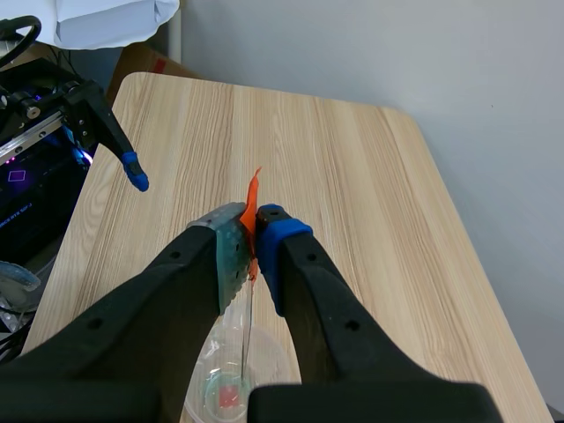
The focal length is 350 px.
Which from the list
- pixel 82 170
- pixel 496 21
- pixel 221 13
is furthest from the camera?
pixel 82 170

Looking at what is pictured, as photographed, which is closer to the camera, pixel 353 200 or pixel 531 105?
pixel 353 200

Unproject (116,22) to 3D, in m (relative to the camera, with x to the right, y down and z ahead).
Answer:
(-0.329, -0.361, 0.657)

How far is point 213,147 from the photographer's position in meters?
0.577

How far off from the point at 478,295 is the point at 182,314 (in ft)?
1.765

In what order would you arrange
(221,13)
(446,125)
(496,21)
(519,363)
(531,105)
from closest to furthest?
(519,363)
(496,21)
(531,105)
(446,125)
(221,13)

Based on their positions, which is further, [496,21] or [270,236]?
[496,21]

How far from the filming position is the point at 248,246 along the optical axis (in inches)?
4.98

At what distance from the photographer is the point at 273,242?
10.5 cm

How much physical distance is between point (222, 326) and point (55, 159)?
3.330 ft

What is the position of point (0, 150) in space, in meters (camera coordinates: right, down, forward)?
(-0.207, -0.043, 0.245)

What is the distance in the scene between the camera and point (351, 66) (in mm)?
775

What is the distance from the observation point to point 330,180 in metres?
0.591

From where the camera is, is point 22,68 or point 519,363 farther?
point 22,68

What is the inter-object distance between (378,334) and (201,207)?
0.459 metres

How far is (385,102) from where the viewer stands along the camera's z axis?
785mm

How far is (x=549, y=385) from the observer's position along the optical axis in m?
1.002

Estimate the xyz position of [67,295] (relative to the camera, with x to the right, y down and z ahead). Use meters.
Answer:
(-0.248, 0.097, 0.384)

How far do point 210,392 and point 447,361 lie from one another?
0.973 ft

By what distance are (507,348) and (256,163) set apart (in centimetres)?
45.7

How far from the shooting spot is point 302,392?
0.144 ft

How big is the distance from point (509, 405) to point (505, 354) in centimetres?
6.5

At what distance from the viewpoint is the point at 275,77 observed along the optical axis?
0.895 metres
